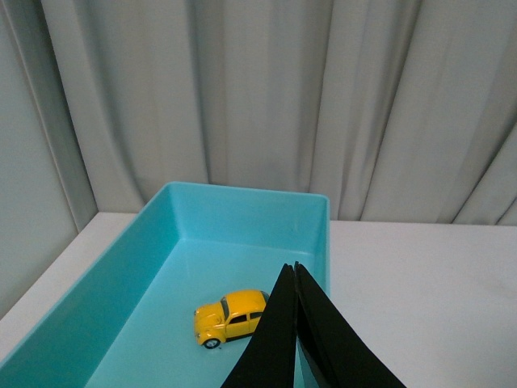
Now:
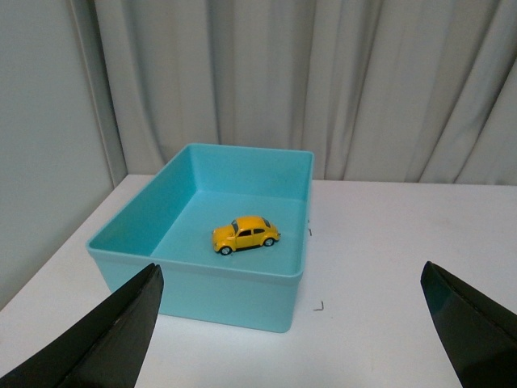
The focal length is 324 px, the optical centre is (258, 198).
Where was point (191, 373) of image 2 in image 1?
out of view
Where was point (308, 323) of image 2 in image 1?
hidden
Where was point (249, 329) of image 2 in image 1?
hidden
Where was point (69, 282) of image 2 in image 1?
hidden
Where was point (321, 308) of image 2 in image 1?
hidden
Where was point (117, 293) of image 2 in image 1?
on the gripper
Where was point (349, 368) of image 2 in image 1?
out of view
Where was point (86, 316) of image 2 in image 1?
on the gripper
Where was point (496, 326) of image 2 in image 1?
on the gripper
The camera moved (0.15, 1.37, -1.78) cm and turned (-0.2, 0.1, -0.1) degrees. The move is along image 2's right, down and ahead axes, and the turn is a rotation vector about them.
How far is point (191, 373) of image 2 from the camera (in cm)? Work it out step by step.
Same point in image 1: out of view, so can't triangulate
Depth by eye ≈ 33.0 cm
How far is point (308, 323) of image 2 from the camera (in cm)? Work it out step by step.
Same point in image 1: hidden, so can't triangulate
Depth by eye ≈ 38.4 cm
